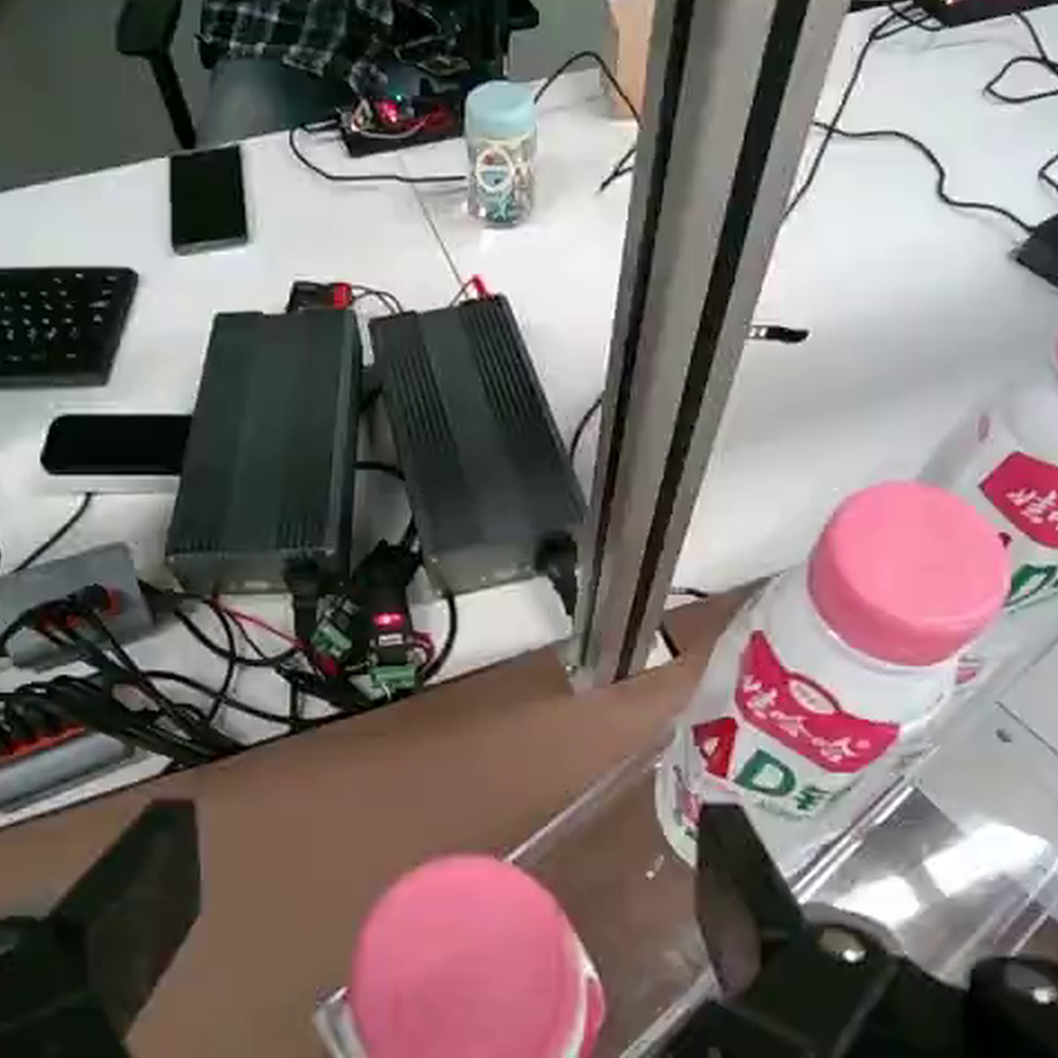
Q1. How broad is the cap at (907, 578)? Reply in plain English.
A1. The real width of the cap at (907, 578) is roughly 39 mm.

